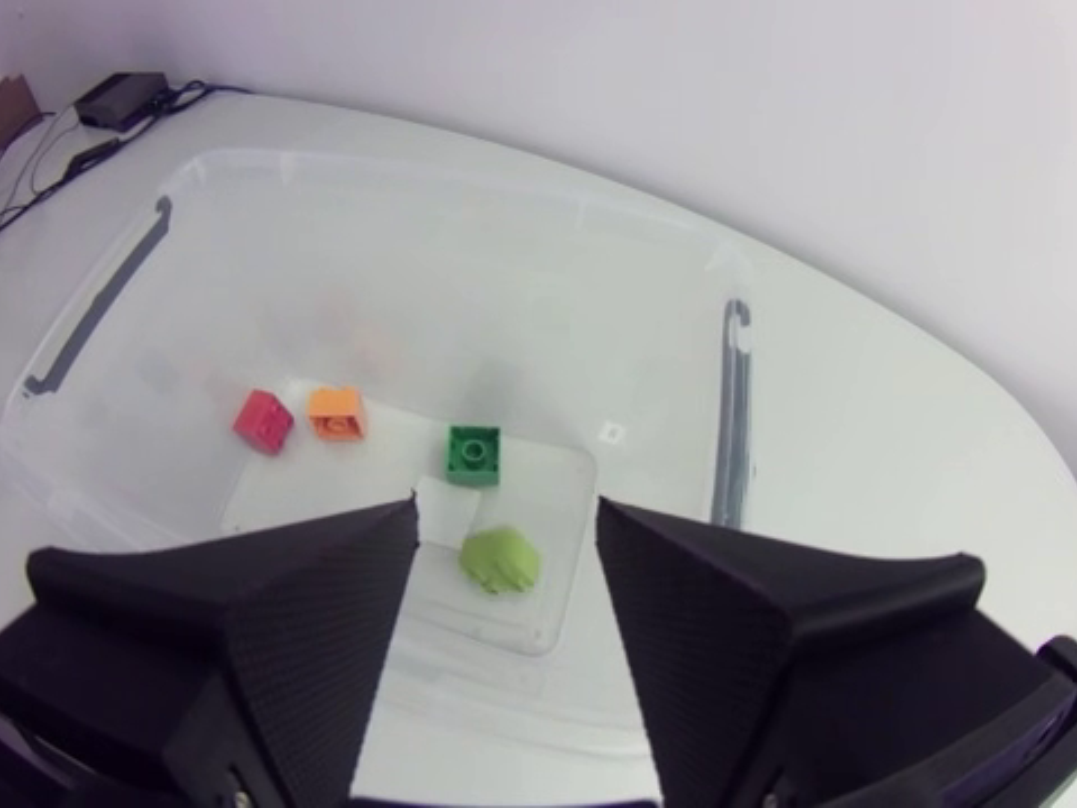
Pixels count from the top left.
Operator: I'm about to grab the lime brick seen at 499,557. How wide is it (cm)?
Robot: 4.6 cm
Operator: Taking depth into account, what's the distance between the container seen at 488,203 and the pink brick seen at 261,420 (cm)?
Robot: 20.0 cm
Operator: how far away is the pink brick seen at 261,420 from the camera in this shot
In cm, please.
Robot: 29.4 cm
